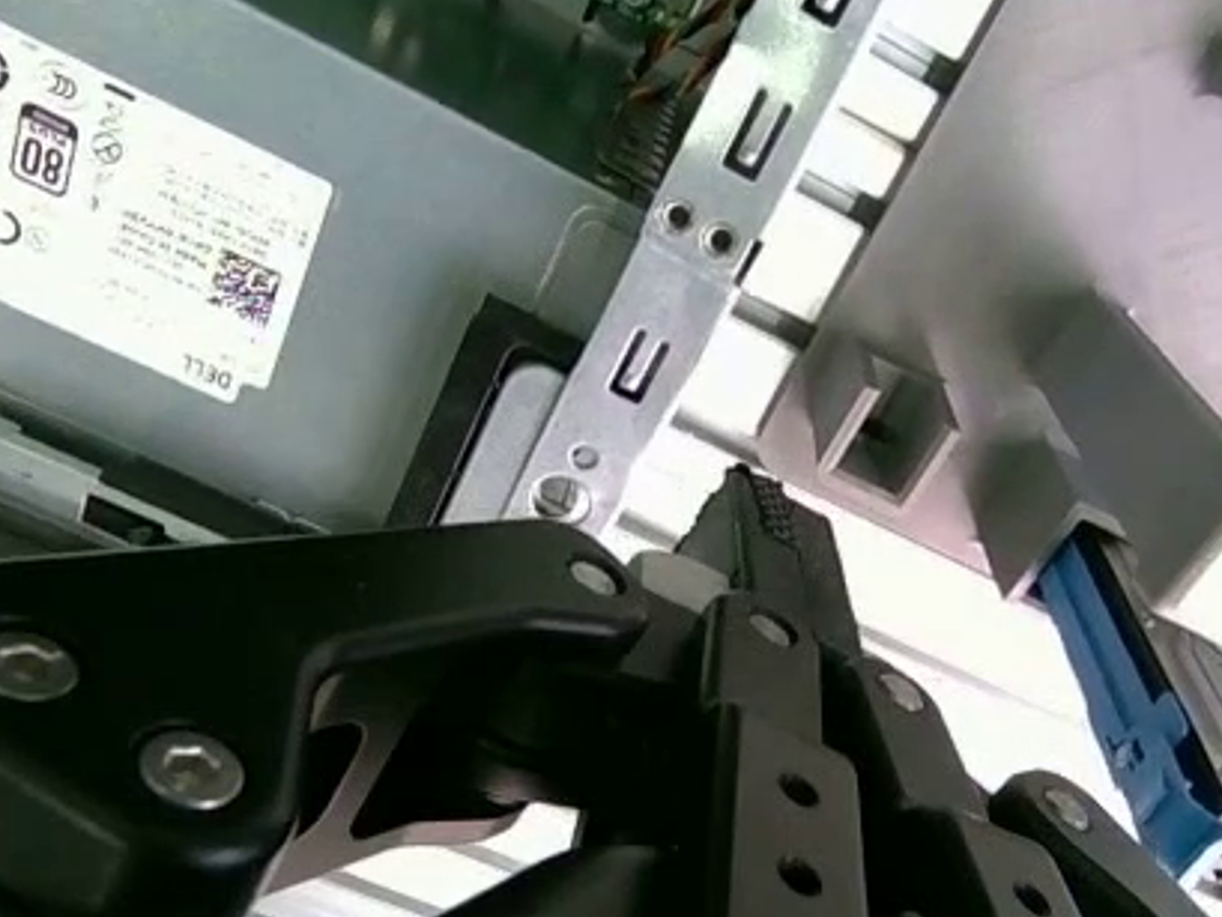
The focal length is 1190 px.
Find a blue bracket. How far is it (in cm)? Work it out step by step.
Position in the image: (1139, 721)
Edge pixels: (1092, 728), (1172, 695)
Span in the image = sqrt((1172 - 1092)^2 + (728 - 695)^2) = 87 px
True span: about 2.1 cm
Distance from the camera = focal length * true span / span in the image = 1190 * 2.1 / 87 = 28.7 cm
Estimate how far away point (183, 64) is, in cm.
17.3
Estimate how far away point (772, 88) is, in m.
0.16
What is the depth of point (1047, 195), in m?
0.32
